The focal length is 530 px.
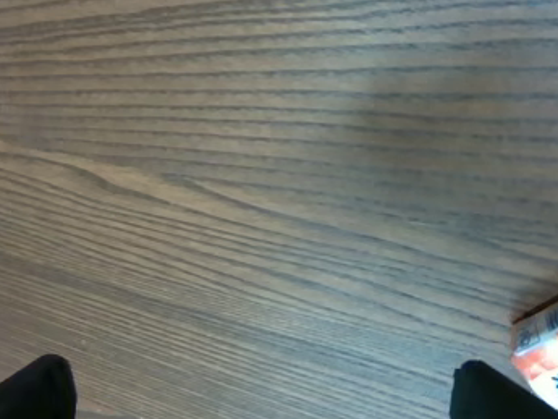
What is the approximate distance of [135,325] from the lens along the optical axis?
300mm

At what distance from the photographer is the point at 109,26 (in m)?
0.245

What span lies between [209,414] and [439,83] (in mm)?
218

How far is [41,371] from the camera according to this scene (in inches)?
3.29

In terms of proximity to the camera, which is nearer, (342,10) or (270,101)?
(342,10)

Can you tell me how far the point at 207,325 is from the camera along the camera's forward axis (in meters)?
0.282

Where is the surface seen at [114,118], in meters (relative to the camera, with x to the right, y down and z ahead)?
(-0.083, -0.046, 0.261)

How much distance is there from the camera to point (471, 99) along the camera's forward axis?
20.3cm

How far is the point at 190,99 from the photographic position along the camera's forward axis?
0.243 metres

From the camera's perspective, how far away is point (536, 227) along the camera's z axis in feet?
0.688

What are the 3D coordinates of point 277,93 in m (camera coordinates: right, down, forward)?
(-0.001, -0.051, 0.228)

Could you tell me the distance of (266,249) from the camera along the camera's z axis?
0.255 meters

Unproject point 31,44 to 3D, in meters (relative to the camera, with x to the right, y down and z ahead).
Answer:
(-0.128, -0.085, 0.264)

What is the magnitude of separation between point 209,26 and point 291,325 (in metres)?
0.148

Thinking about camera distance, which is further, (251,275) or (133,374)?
(133,374)

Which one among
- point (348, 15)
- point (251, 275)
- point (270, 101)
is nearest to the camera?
point (348, 15)

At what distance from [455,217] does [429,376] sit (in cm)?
7.9

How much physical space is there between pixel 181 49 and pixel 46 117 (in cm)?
9.2

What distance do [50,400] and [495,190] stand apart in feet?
0.591

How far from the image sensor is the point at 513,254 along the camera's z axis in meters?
0.216

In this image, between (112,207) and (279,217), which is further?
(112,207)

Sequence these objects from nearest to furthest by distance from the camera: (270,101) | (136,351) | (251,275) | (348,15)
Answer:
1. (348,15)
2. (270,101)
3. (251,275)
4. (136,351)

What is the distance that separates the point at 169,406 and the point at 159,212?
4.80 inches
